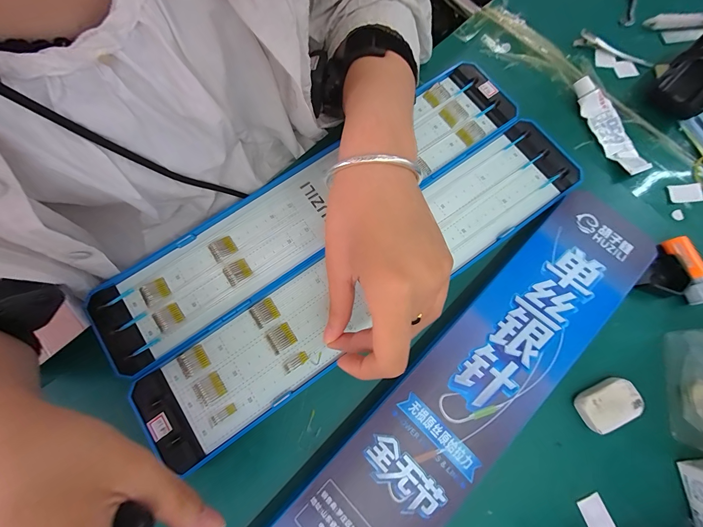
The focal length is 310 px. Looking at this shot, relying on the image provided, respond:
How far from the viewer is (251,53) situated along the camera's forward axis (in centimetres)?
21.9

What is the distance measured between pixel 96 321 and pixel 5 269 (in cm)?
7.3

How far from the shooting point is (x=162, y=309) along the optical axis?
0.270m

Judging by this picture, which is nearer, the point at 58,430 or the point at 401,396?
the point at 58,430

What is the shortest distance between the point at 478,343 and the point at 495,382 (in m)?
0.031

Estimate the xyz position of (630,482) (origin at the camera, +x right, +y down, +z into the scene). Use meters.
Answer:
(0.223, 0.175, 0.249)

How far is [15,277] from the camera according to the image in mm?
218

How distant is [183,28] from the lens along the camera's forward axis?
0.601ft

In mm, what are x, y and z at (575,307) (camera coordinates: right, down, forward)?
(186, 37, 258)

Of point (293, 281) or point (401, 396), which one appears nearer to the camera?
point (401, 396)

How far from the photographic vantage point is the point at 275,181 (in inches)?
12.26

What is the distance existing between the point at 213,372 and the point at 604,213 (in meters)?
0.371

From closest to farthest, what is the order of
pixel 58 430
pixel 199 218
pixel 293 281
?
pixel 58 430 < pixel 293 281 < pixel 199 218

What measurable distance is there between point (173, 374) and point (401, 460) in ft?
0.651

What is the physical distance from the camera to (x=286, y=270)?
0.926 feet

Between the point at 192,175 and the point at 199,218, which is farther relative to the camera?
the point at 199,218

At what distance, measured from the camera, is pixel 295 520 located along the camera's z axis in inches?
8.63

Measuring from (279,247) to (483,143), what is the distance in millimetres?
230

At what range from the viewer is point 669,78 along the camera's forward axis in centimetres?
33.8

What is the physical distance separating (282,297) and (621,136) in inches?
14.96

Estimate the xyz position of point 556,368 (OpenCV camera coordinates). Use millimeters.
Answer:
(162, 83, 245)

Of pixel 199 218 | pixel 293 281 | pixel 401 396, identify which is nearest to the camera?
pixel 401 396

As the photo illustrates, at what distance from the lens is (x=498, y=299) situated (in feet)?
0.841
